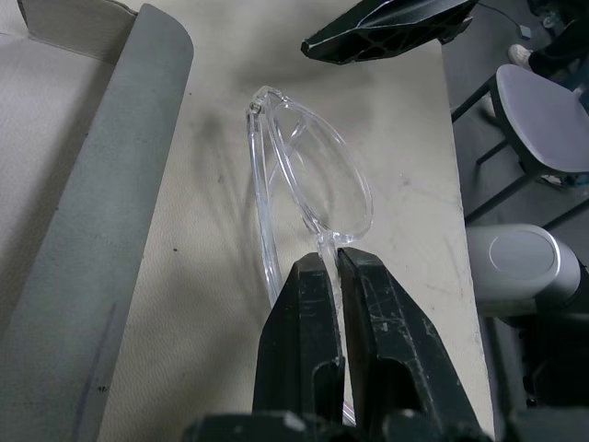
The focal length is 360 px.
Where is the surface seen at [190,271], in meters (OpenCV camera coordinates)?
(-0.033, 0.015, 0.119)

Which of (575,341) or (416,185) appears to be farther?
(575,341)

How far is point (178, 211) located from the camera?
12.5cm

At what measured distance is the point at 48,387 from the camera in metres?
0.07

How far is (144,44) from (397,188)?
0.377 feet

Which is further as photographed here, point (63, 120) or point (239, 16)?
point (239, 16)

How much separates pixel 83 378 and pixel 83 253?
2.7 cm

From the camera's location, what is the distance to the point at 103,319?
80mm

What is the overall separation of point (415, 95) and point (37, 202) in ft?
0.59

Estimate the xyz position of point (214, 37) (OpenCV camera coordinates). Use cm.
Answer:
(-3.6, -8.5, 16.5)

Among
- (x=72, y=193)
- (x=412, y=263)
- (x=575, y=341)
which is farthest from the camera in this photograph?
(x=575, y=341)

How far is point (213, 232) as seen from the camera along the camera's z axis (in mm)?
127

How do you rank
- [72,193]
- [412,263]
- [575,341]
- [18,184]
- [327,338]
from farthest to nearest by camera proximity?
[575,341]
[412,263]
[18,184]
[72,193]
[327,338]

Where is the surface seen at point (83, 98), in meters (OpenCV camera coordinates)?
(-0.075, -0.045, 0.128)

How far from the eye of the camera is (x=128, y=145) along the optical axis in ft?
0.32

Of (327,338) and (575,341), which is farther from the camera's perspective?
(575,341)

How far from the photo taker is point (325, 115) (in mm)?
169

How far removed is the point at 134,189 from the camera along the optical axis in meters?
0.10

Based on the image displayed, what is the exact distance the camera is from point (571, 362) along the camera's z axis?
27.7 cm

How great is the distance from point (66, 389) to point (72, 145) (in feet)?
0.27

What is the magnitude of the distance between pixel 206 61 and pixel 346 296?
12.4cm

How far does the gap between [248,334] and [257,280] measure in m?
0.02

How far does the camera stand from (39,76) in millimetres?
124
